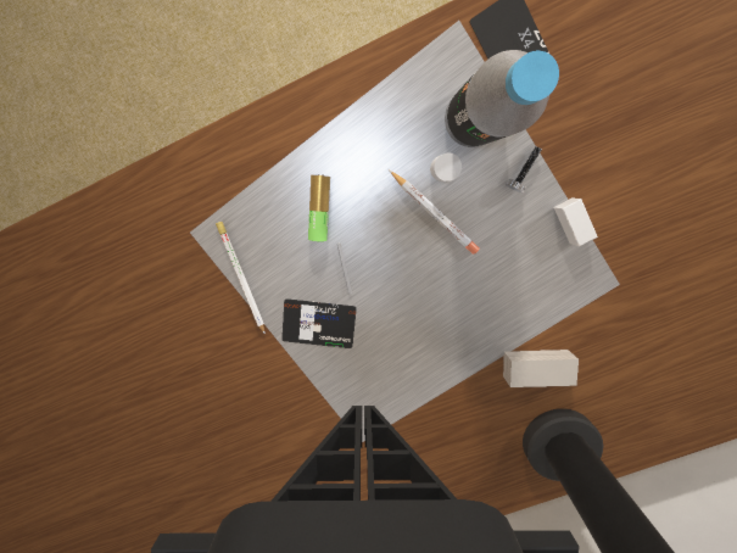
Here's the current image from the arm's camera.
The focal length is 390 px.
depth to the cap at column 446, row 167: 15.3 inches
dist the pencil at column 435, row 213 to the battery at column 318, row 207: 5.0 inches
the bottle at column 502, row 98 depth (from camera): 10.8 inches
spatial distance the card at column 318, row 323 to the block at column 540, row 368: 10.2 inches
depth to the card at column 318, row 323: 18.1 inches
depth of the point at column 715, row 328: 17.9 inches
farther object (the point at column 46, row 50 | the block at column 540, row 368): The point at column 46, row 50
